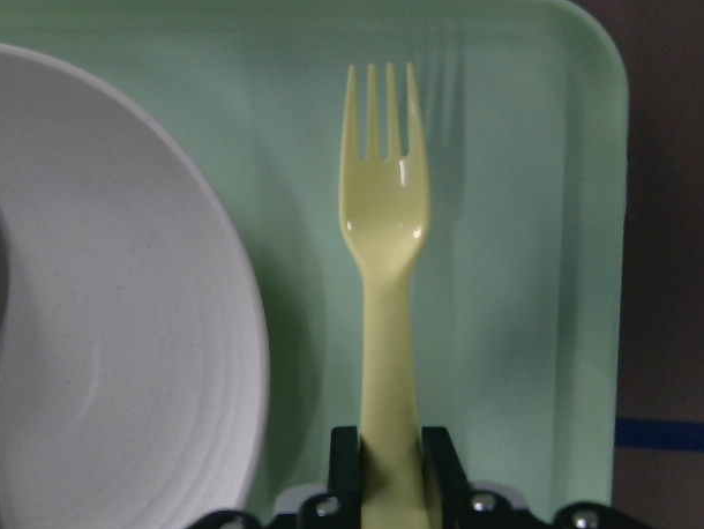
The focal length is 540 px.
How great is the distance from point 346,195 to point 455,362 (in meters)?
0.066

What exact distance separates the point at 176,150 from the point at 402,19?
0.087 meters

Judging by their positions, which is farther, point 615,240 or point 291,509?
point 615,240

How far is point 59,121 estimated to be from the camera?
174mm

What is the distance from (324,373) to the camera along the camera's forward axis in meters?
0.180

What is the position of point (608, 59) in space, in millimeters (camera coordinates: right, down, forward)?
(83, -66, 173)

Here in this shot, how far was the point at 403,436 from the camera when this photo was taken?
15.0cm

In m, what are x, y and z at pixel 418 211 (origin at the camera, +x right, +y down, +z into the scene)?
(0.021, -0.016, 0.168)

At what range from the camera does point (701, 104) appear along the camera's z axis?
17.6 centimetres

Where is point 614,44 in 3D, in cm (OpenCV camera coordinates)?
(8.6, -7.2, 17.6)

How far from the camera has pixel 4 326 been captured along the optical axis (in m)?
0.180

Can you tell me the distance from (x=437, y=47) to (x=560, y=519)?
143mm

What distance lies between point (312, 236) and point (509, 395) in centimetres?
8.4

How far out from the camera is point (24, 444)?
18.0 cm

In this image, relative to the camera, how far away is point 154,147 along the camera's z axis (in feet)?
0.529

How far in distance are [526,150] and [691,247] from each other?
0.063 m

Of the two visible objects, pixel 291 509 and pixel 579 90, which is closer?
pixel 291 509

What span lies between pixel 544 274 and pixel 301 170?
88 mm

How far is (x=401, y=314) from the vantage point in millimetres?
159

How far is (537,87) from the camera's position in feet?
0.582
